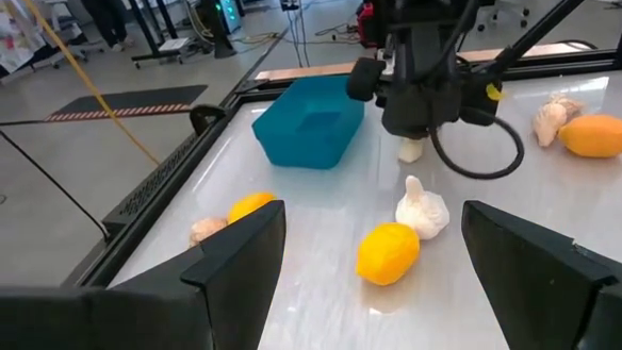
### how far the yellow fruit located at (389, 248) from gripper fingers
8.4 in

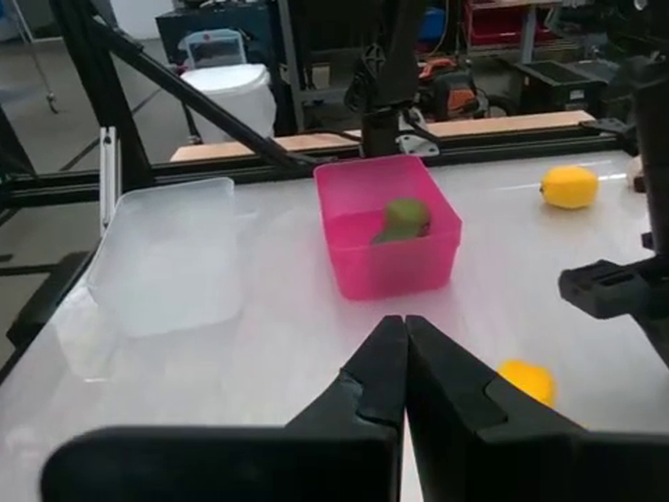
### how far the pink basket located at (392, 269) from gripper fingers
12.0 in

